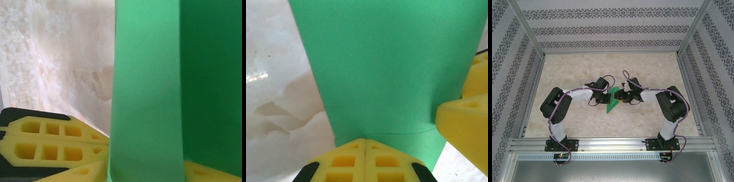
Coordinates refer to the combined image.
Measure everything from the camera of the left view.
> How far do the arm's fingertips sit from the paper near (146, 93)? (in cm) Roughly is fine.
about 4 cm
